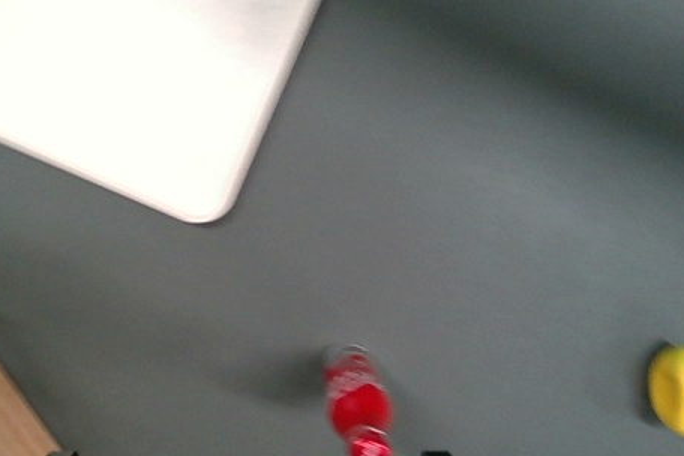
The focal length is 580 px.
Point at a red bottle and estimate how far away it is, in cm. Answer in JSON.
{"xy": [357, 399], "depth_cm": 46.6}
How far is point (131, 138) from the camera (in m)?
0.562
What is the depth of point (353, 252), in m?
0.575
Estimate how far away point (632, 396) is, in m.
0.591
